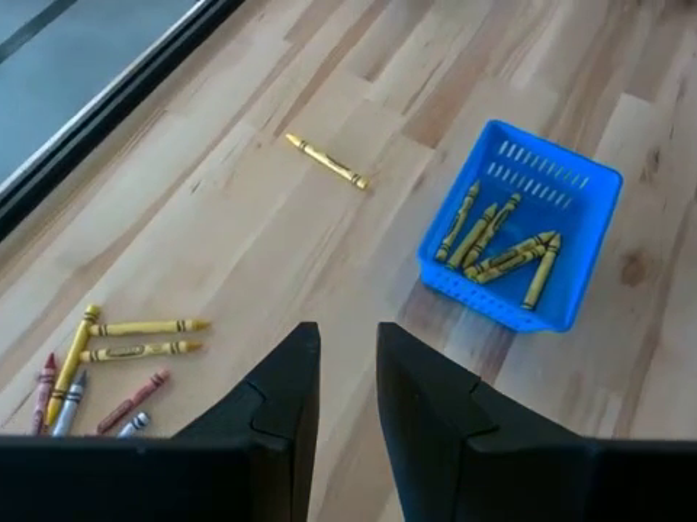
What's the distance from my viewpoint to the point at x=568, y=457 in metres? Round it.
0.04
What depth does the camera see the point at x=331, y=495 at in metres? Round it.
0.32
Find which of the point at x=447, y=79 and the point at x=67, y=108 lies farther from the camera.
point at x=67, y=108
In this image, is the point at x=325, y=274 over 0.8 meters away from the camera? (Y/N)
N.
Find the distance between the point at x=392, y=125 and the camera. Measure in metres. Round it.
0.47
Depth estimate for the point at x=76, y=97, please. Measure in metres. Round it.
1.56
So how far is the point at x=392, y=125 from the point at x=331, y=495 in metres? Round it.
0.33
